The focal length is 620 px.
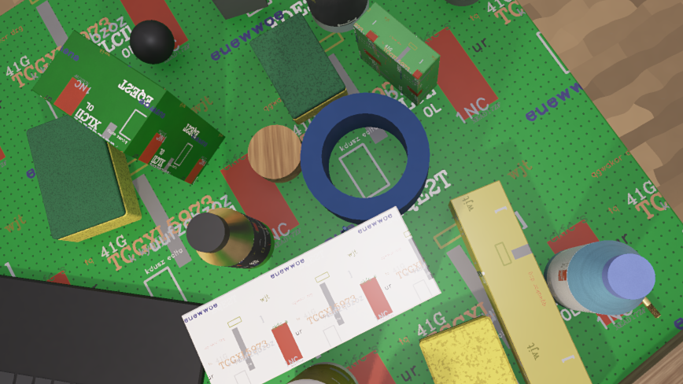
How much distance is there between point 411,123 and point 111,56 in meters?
0.251

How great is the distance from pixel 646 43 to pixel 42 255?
133.0 cm

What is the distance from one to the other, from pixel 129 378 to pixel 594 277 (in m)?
0.415

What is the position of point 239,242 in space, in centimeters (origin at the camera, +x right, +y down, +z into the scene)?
(-8.1, 4.0, 48.8)

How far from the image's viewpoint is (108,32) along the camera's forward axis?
0.641m

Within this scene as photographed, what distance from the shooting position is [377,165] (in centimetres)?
58.8

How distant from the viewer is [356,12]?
0.583 metres

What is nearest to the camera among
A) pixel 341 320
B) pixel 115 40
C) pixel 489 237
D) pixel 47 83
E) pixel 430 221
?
pixel 341 320

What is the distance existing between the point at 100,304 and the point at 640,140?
3.973 ft

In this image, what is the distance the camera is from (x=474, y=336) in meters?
0.522

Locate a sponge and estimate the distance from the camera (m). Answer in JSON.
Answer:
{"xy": [298, 68], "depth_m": 0.583}

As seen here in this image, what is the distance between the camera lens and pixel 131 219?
595 mm

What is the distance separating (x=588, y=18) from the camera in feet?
4.683

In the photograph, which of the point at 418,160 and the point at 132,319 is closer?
the point at 418,160

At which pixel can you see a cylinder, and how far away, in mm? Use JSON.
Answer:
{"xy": [275, 153], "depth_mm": 576}

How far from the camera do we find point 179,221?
1.974ft

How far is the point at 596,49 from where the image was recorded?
1414 mm

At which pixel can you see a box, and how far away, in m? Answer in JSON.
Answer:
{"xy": [311, 304], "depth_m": 0.358}

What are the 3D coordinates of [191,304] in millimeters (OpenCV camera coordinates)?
(-140, 105, 576)

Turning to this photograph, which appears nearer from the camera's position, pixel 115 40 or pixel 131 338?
pixel 131 338
